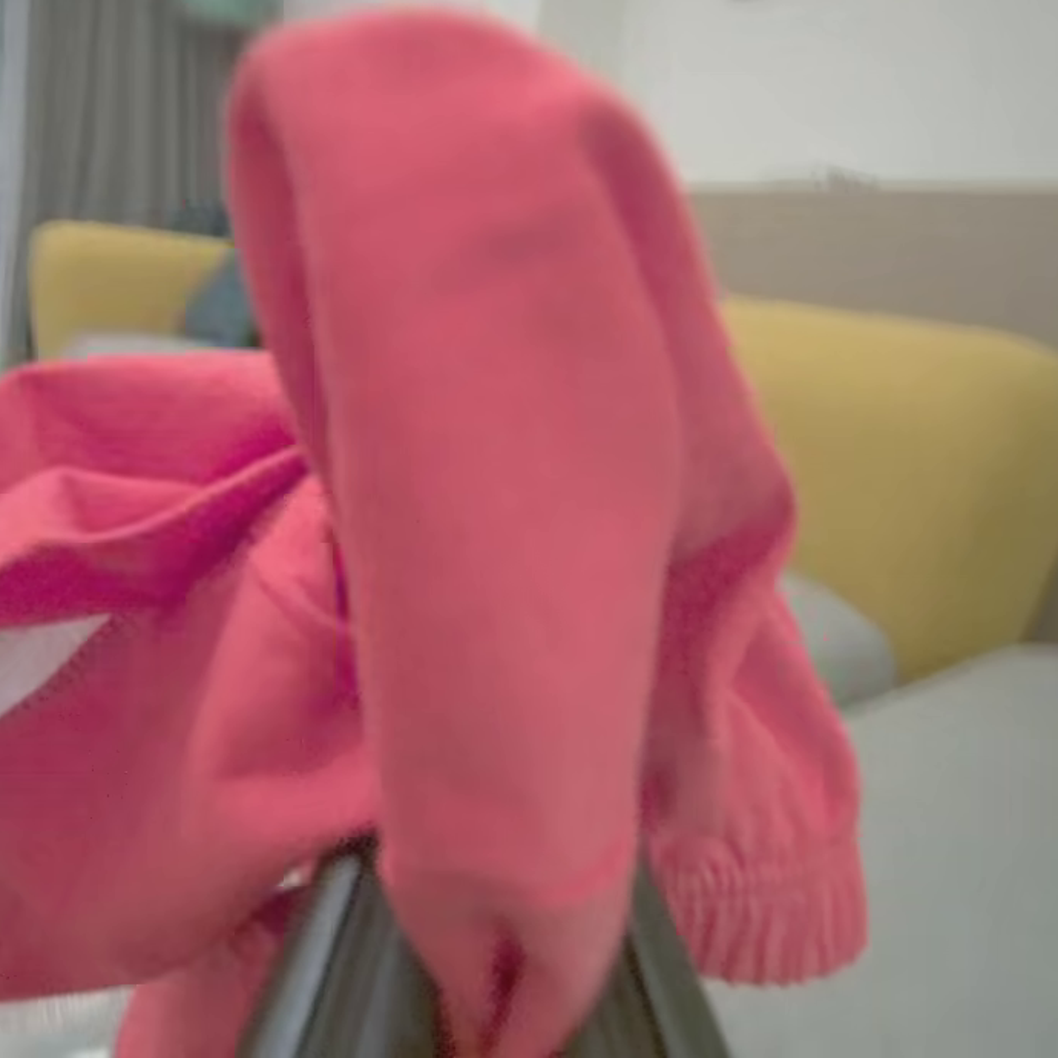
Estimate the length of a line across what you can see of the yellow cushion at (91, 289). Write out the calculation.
True span ≈ 53.7 cm
Endpoints: (31, 289), (195, 289)
Apparent span = 195 − 31 = 164 px
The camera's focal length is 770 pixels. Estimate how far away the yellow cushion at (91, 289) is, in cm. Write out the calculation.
Distance from the camera = focal length × true span ÷ apparent span = 770 × 53.7 ÷ 164 = 252.1 cm
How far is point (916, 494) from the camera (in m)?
0.949
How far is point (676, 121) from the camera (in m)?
2.105
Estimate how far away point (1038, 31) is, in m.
1.415
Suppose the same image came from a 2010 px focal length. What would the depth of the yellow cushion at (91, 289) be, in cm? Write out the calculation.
Distance from the camera = focal length × true span ÷ apparent span = 2010 × 53.7 ÷ 164 = 658.2 cm
